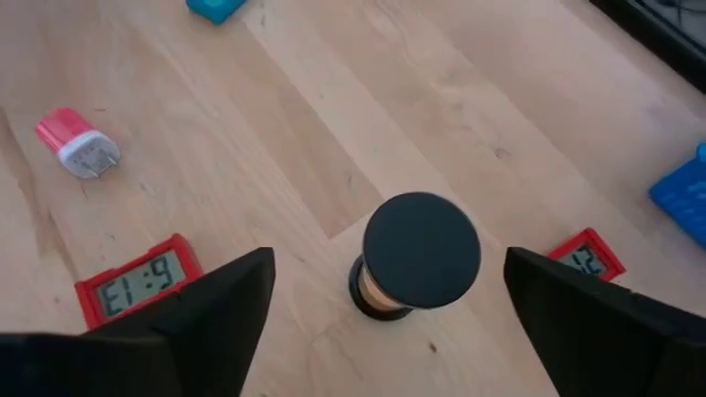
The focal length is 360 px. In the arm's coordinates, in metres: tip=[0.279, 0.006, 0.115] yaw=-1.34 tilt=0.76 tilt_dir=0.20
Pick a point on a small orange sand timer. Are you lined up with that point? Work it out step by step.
Small orange sand timer: pixel (420, 256)
Where the gripper would land, going straight down: (382, 274)
Offset right in the image ≈ 0.014 m
Offset up in the image ≈ 0.007 m
Image right, in the arm's axes = (cos(yaw), sin(yaw)) = (cos(-1.34), sin(-1.34)) = (0.229, -0.973)
Image up, in the arm's axes = (-sin(yaw), cos(yaw)) = (0.973, 0.229)
Move = offset right × image right + offset up × image up = 0.014 × (0.229, -0.973) + 0.007 × (0.973, 0.229) = (0.010, -0.012) m
New position = tip + move = (0.279, 0.006) + (0.010, -0.012) = (0.289, -0.006) m
Distance to move = √(0.010² + (-0.012)²) = 0.016 m
Lined up (within 0.02 m)? 0.016 < 0.02, so yes
